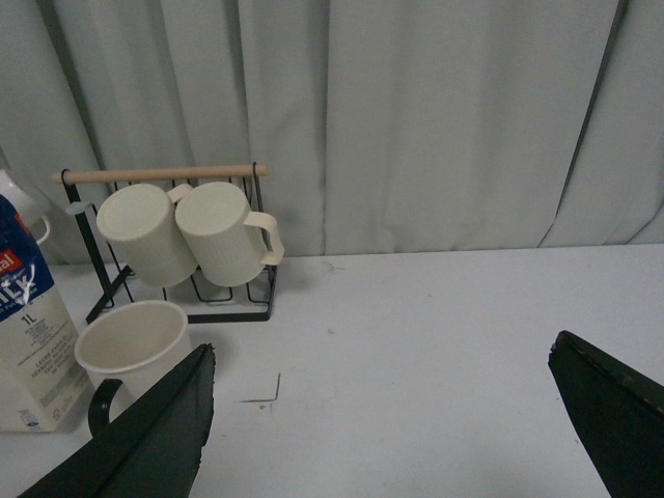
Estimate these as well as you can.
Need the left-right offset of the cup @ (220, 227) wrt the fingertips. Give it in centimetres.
12.1 to the left
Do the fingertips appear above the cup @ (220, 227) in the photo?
no
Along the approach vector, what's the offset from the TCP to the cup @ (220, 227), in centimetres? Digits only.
29.4
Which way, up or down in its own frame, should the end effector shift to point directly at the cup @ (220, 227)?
down
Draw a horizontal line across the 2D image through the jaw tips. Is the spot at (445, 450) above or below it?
below
